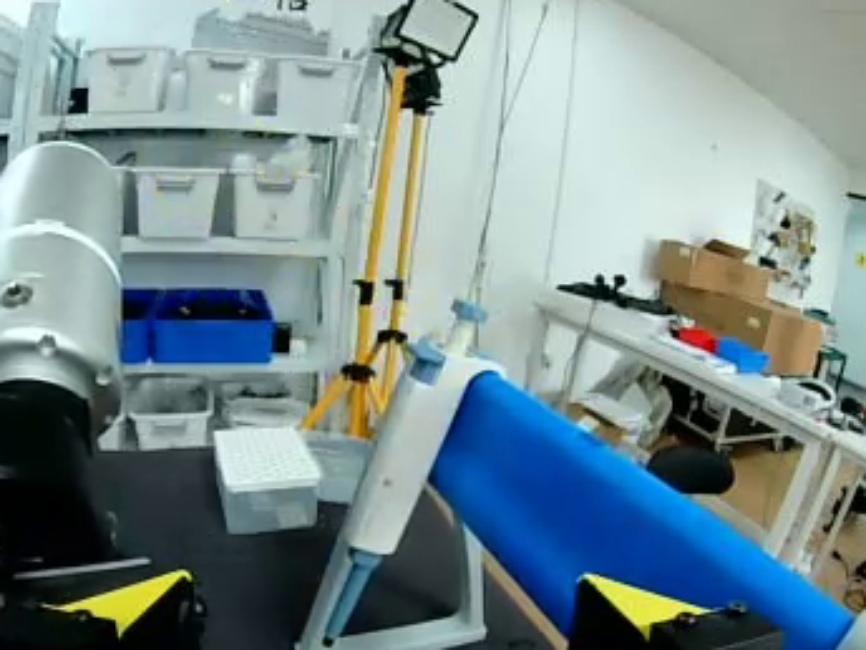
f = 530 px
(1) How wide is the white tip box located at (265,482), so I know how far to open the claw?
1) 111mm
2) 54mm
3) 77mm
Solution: 1) 111mm
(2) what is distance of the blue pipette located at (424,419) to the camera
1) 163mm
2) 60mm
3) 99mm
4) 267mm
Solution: 4) 267mm
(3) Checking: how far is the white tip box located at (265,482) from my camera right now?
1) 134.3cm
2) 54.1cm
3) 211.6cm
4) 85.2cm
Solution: 2) 54.1cm
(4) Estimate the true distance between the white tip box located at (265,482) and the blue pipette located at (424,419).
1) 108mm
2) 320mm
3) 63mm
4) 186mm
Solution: 2) 320mm
